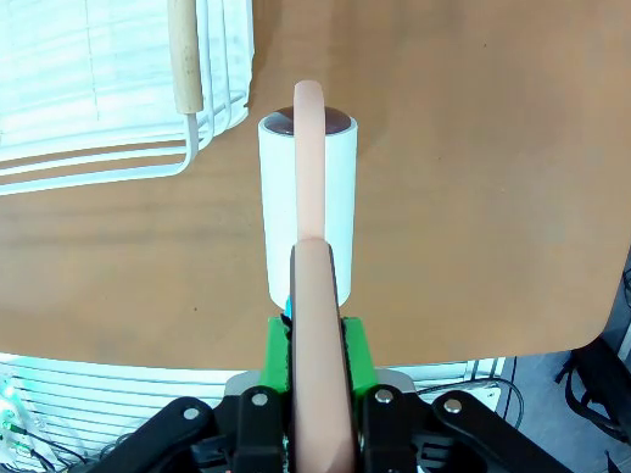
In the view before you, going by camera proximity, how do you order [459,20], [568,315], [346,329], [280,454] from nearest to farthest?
[280,454] → [346,329] → [459,20] → [568,315]

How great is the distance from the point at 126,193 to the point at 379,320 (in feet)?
0.887

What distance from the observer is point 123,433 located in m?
0.687

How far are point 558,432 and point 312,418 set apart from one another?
204.7 centimetres

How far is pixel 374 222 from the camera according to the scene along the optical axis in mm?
383

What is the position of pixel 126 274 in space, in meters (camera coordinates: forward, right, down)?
(0.415, -0.190, 0.039)

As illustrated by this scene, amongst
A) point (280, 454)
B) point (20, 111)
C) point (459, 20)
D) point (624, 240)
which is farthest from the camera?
point (624, 240)

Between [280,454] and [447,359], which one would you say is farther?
[447,359]

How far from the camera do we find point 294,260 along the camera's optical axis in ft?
0.532

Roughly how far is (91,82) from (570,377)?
175.6 cm

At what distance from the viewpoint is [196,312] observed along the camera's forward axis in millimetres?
432

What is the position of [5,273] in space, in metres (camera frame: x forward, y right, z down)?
(0.422, -0.359, 0.043)

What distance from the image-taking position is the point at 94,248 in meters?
0.402

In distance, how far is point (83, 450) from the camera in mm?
730

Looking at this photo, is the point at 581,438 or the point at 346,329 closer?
the point at 346,329

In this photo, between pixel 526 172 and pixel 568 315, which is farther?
pixel 568 315

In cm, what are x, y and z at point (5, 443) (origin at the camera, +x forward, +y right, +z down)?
(63.7, -60.4, 39.8)

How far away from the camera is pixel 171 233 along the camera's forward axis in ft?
1.288

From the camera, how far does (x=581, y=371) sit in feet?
4.516

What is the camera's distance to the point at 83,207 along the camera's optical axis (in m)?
0.383

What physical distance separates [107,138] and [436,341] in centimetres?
37.6

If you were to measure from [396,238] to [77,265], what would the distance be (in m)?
0.321

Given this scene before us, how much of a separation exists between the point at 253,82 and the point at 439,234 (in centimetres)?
20.7
